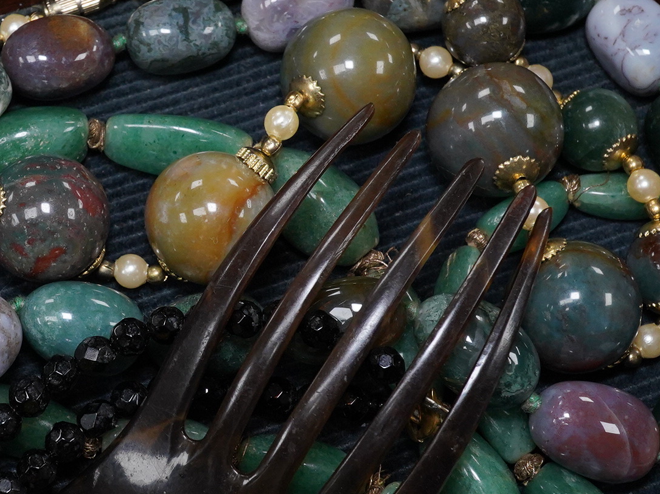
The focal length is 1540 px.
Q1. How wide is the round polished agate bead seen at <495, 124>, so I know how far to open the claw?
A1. 0.018m

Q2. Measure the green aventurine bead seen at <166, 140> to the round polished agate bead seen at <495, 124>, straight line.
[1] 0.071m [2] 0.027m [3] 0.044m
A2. [3] 0.044m

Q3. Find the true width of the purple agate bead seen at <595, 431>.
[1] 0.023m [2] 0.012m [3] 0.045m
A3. [2] 0.012m

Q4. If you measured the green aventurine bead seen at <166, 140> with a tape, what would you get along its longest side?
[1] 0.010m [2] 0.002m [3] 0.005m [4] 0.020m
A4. [4] 0.020m

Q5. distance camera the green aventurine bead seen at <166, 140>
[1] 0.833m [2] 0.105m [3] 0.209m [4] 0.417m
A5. [3] 0.209m

